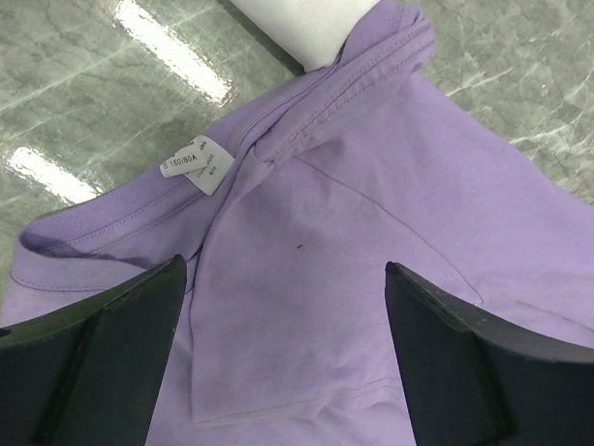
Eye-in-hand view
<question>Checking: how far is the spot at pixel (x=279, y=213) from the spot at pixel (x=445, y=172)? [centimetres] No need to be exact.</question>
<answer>around 12 centimetres</answer>
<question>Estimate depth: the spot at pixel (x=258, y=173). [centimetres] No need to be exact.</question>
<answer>around 21 centimetres</answer>
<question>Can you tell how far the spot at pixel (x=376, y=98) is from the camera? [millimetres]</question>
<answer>around 186 millimetres</answer>
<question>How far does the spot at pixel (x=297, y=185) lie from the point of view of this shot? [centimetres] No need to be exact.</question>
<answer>around 22 centimetres</answer>
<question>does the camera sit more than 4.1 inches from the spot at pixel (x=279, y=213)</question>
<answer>yes</answer>
